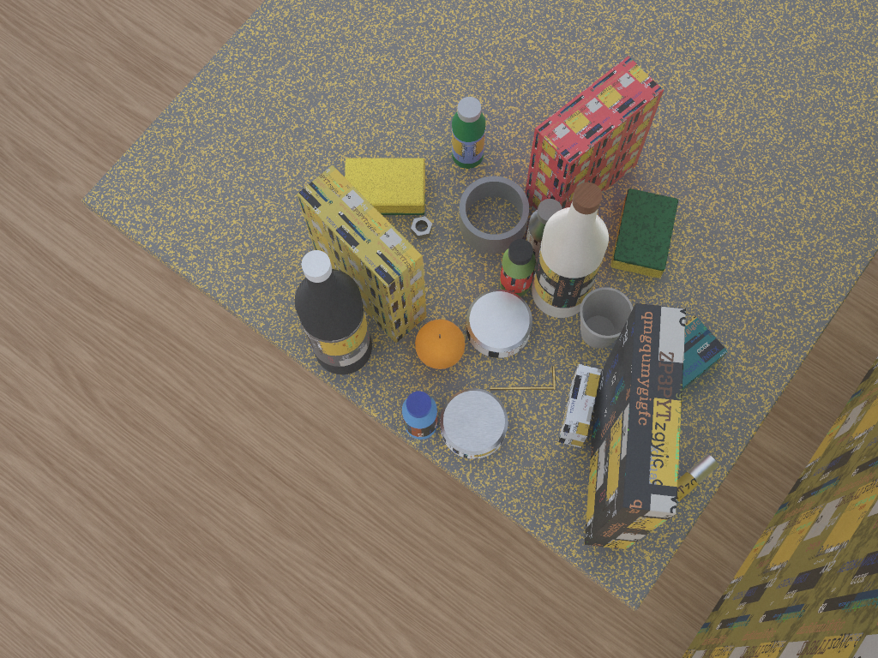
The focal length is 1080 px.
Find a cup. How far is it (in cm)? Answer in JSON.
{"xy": [604, 316], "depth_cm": 141.7}
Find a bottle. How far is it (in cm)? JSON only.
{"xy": [518, 267], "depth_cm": 134.4}
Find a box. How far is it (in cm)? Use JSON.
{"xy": [637, 429], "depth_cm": 105.6}
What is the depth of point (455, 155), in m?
1.468
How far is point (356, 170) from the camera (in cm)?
145.1
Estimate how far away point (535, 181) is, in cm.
139.2
